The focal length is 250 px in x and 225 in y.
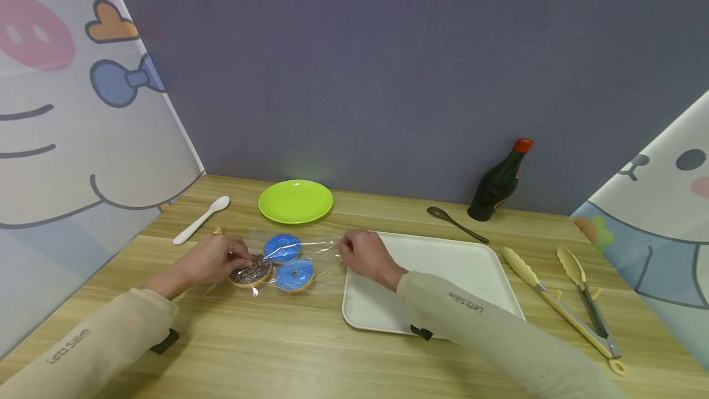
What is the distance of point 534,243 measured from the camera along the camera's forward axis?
0.57 meters

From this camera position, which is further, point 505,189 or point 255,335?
point 505,189

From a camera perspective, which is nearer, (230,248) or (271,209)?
(230,248)

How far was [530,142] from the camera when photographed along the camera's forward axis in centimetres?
49.4

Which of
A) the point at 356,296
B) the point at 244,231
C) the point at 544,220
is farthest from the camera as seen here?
the point at 544,220

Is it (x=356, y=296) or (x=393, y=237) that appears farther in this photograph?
(x=393, y=237)

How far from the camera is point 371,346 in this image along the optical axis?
37.5cm

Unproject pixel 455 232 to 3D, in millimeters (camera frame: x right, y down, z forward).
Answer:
(232, 86, 585)

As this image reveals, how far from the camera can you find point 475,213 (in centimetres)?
62.7

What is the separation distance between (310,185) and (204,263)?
301 mm

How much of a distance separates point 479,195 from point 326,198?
37.1 centimetres

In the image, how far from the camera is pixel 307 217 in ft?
1.87

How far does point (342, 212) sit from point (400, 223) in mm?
142

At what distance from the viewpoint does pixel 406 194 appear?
663 mm

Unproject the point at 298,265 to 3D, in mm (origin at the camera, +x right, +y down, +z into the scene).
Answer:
(-101, 126, 434)

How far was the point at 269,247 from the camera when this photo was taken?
473 mm

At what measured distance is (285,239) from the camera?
48.7 cm

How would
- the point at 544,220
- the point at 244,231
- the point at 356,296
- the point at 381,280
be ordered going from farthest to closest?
the point at 544,220, the point at 244,231, the point at 356,296, the point at 381,280

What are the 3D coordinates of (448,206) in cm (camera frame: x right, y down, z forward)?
(24.2, 2.2, 66.1)

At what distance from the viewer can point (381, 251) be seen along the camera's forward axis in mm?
408

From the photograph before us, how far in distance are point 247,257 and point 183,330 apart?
0.14 meters

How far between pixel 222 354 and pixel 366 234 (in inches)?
10.93

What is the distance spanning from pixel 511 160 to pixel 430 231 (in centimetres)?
23.9
